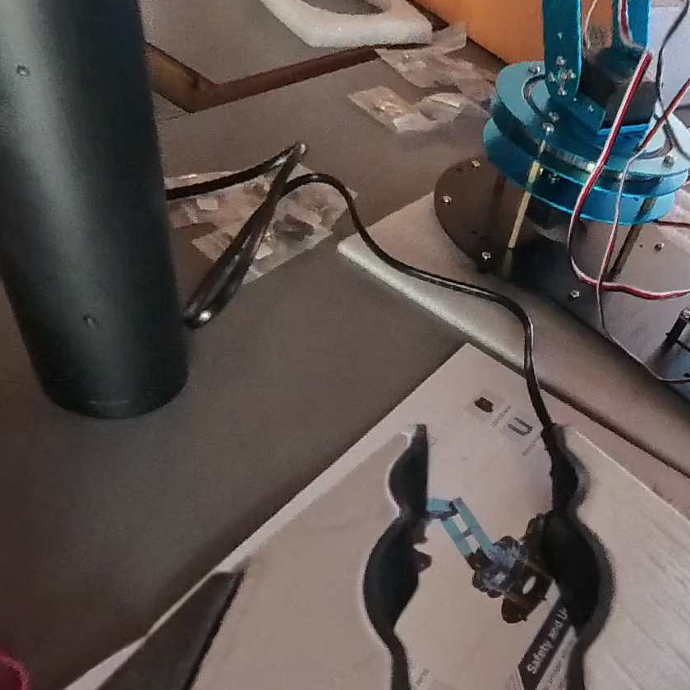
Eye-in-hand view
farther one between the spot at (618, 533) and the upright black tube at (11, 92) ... The upright black tube at (11, 92)
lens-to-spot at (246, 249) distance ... 35 cm
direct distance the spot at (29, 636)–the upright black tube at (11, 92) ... 16 cm
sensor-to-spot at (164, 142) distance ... 46 cm
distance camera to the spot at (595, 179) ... 33 cm
